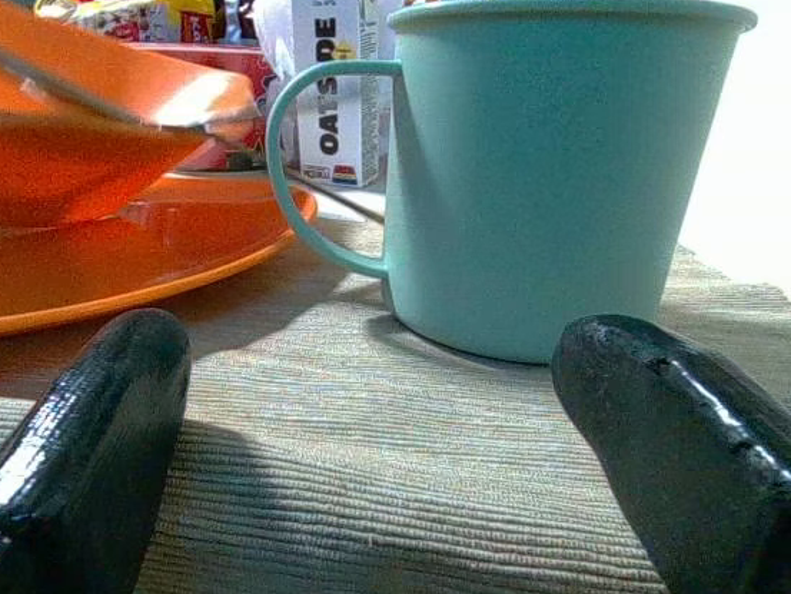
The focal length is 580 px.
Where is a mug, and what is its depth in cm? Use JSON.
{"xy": [551, 120], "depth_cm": 12.4}
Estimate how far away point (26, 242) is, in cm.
22.9
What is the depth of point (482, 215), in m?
0.14
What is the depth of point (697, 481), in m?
0.07
